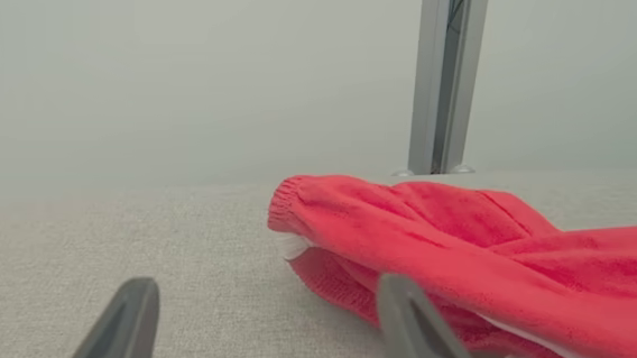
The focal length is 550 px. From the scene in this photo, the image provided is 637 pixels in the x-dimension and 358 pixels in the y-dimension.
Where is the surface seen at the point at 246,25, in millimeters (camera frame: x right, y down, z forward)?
(-82, -169, 637)

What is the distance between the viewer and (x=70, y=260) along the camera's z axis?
1.050 feet

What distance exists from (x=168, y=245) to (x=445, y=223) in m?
0.166

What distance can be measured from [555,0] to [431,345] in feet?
2.118

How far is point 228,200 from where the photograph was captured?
1.302ft

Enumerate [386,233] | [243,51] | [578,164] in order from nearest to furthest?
[386,233]
[243,51]
[578,164]

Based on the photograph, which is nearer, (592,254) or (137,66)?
(592,254)

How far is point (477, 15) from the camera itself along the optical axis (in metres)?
0.652

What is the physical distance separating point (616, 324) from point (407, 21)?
50.9cm

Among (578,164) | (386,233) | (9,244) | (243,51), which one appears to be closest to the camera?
(386,233)

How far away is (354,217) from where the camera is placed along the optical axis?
231 millimetres

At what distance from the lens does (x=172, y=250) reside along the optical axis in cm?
32.4

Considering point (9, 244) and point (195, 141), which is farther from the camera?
point (195, 141)

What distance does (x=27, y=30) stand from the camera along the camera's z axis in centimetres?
63.0

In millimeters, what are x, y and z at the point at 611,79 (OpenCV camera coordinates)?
(341, -114, 684)

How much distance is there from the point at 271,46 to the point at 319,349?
46.9cm

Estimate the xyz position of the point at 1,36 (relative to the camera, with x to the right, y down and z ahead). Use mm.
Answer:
(-364, -164, 630)

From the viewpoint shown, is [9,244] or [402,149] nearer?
[9,244]

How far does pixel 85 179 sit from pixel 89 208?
13.53 inches

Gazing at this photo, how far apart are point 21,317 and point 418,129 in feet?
1.741

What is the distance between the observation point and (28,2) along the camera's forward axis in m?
0.617

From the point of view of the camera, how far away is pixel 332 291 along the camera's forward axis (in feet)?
0.809

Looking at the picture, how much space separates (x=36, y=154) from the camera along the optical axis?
69.4cm
